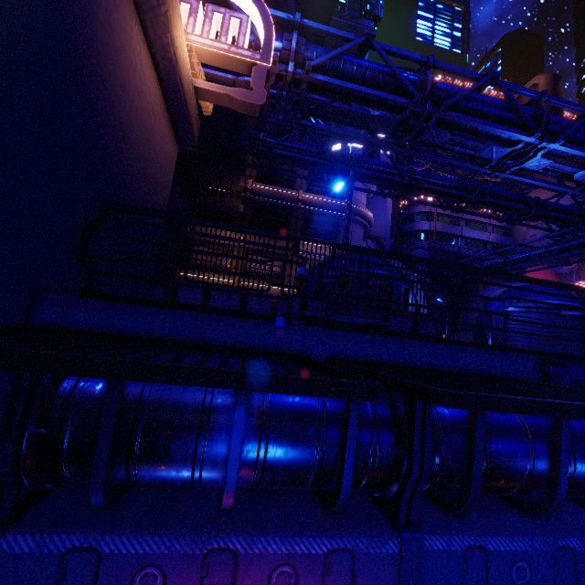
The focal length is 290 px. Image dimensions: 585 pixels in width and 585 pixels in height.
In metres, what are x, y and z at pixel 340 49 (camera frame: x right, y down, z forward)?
(1.61, -8.12, 9.79)

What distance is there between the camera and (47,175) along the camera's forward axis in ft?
10.6

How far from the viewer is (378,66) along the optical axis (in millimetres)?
10430

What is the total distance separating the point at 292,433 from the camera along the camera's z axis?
3941 millimetres

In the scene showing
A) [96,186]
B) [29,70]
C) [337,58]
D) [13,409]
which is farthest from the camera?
[337,58]

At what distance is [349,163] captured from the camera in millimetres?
18156

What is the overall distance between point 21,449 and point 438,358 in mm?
5237

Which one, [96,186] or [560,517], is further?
[560,517]

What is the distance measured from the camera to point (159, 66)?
5703 millimetres

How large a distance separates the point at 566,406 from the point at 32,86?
5.16 m

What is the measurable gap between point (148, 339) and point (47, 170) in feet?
7.09

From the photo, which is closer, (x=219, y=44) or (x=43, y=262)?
(x=43, y=262)

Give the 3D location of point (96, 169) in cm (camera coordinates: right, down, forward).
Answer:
(-280, -176, 418)

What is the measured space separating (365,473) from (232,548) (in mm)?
1923

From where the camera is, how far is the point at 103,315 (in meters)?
3.40

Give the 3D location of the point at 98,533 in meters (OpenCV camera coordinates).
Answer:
(-2.21, 2.74, 3.32)

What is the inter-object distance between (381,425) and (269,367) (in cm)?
297

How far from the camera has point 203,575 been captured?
135 inches

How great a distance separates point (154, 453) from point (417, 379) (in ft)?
10.6

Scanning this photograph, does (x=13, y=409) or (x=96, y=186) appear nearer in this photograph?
(x=13, y=409)

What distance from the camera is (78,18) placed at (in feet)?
11.0

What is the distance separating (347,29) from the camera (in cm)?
7875

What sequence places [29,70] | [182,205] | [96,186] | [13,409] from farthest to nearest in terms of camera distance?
[182,205] > [96,186] > [13,409] > [29,70]
